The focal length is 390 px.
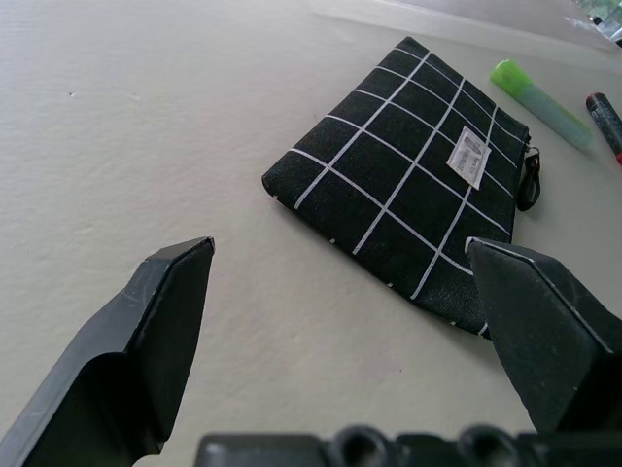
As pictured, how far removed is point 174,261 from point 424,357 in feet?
0.429

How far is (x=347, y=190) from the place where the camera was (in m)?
0.197

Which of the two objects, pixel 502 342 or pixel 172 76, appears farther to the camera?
pixel 172 76

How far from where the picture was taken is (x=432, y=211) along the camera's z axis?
8.46 inches

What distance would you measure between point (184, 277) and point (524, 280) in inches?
2.77

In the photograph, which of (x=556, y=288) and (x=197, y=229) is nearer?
(x=556, y=288)

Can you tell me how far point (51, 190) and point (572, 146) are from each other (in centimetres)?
38.6

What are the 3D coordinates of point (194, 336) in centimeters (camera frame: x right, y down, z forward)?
(-2.6, 2.2, 8.6)

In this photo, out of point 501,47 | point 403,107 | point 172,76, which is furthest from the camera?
point 501,47

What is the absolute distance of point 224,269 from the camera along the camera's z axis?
15.9 centimetres

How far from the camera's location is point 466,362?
0.178m

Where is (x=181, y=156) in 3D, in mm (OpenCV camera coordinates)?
(-59, -37, 176)

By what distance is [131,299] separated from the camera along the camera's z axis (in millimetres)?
67

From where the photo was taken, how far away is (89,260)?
5.48 inches

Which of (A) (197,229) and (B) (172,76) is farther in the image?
(B) (172,76)

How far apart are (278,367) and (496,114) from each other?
0.264m

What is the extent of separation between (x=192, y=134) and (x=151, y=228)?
5.6cm

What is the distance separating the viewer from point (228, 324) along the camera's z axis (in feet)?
0.486

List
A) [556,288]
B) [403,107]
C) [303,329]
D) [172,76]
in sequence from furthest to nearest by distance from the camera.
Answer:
[403,107] > [172,76] > [303,329] > [556,288]

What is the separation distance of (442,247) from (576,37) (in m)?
0.436

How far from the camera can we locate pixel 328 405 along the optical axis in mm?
145

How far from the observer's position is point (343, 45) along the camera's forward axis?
27.1 centimetres

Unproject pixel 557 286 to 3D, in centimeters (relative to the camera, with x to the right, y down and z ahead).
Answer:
(4.7, 0.9, 7.1)
